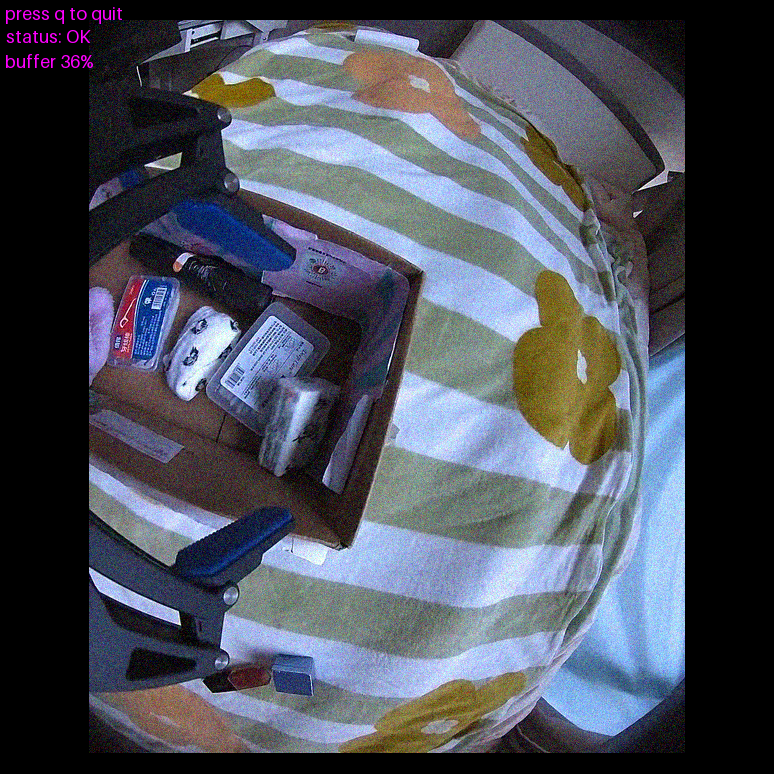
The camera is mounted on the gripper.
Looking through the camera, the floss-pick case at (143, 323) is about 6.1 inches away.
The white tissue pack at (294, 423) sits 6.6 inches from the camera.
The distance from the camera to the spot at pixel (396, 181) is 10.4 inches.
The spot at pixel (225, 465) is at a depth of 6.1 inches.
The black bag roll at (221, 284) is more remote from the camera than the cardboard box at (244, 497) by 2.2 inches.
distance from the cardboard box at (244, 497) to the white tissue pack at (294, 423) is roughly 2.2 inches
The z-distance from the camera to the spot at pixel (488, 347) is 10.1 inches.
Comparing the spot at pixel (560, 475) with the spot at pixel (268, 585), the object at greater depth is the spot at pixel (560, 475).
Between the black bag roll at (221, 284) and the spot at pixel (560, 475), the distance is 15.5 inches.
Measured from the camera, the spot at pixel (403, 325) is 6.1 inches away.
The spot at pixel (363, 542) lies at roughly 8.4 inches from the camera.
